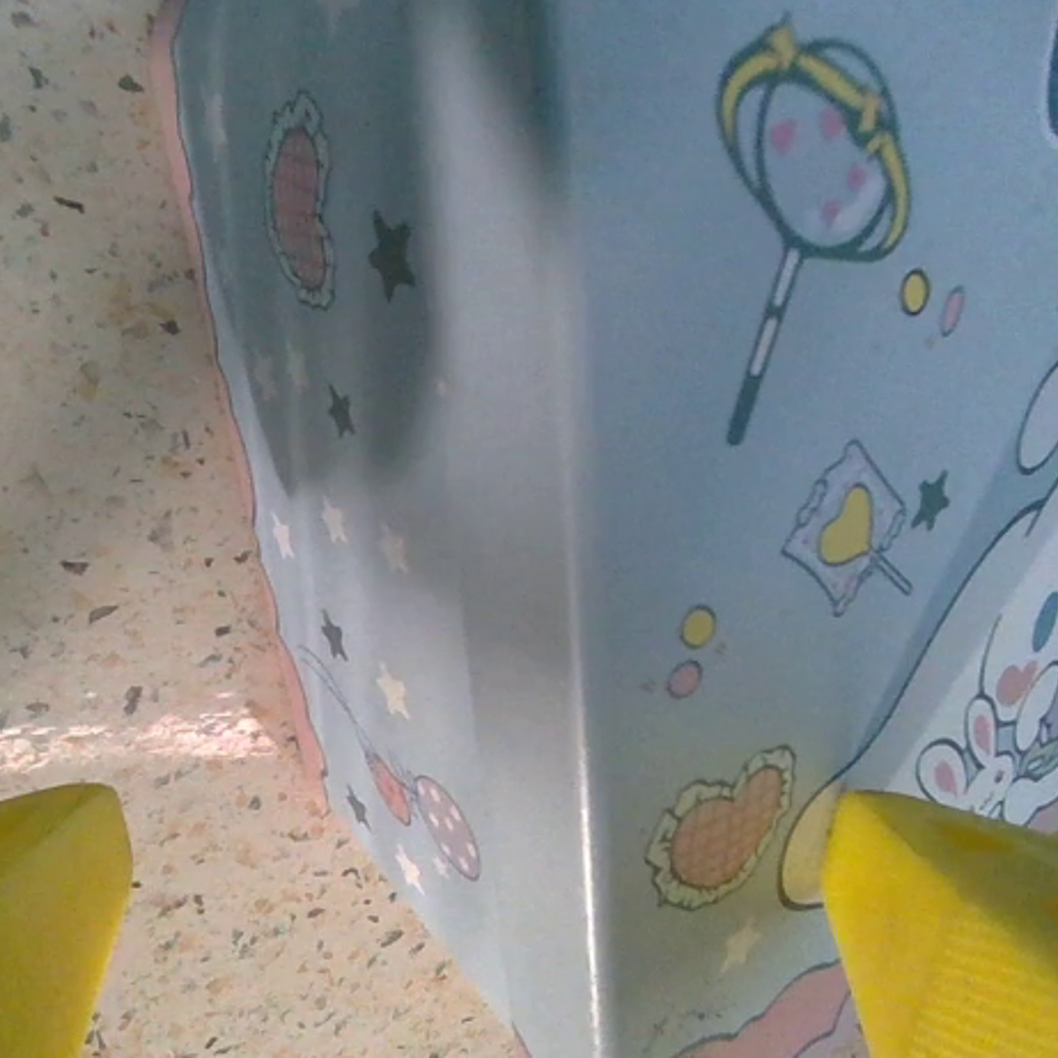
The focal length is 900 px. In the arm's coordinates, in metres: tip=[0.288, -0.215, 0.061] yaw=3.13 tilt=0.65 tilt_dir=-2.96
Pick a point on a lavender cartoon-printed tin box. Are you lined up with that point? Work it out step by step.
Lavender cartoon-printed tin box: at (708, 336)
Spot straight below the gripper: (473, 834)
Offset right in the image ≈ 0.001 m
Offset up in the image ≈ 0.054 m
Image right, in the arm's axes = (cos(yaw), sin(yaw)) = (cos(3.13), sin(3.13)) = (-1.000, 0.012)
Image up, in the arm's axes = (-sin(yaw), cos(yaw)) = (-0.012, -1.000)
Move = offset right · image right + offset up · image up = 0.001 · (-1.000, 0.012) + 0.054 · (-0.012, -1.000) = (-0.002, -0.054) m
New position = tip + move = (0.288, -0.215) + (-0.002, -0.054) = (0.286, -0.269) m
Length of the move = √((-0.002)² + (-0.054)²) = 0.054 m
Lined up (within 0.02 m)? 0.054 ≥ 0.02, so no
